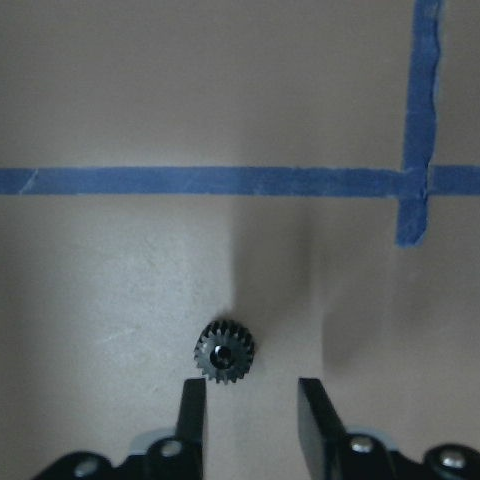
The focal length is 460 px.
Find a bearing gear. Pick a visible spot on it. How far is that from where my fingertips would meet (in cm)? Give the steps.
Where the fingertips would meet: at (252, 410), depth: about 16.0 cm
Bearing gear: at (225, 349), depth: about 17.0 cm
Forward = object depth - fingertip depth = 17.0 - 16.0 = 1.0 cm
Right of the fingertips: about -0.9 cm
Down from the fingertips: about -1.9 cm
Total distance = sqrt(forward^2 + right^2 + down^2) = sqrt(1.0^2 + (-0.9)^2 + (-1.9)^2) = 2.3 cm
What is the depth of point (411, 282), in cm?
16.3
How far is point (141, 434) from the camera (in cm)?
18.9
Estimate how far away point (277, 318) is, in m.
0.17
